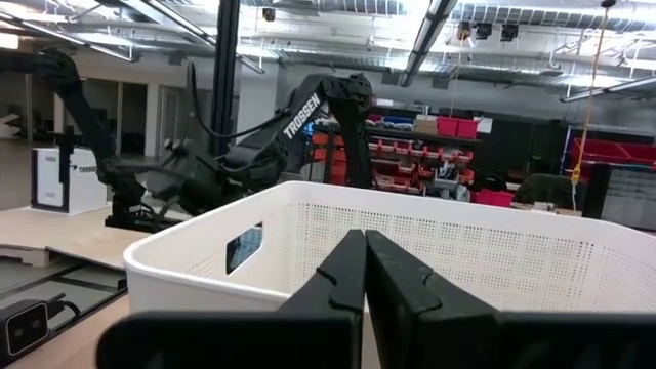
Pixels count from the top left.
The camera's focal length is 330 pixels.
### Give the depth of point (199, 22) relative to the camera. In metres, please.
4.183 metres

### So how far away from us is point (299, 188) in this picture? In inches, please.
15.8 inches

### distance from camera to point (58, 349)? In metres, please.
0.376 metres

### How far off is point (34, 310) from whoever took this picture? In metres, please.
0.366 metres

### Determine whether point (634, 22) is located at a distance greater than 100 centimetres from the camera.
yes

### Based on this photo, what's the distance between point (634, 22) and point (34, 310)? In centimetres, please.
471.0 centimetres

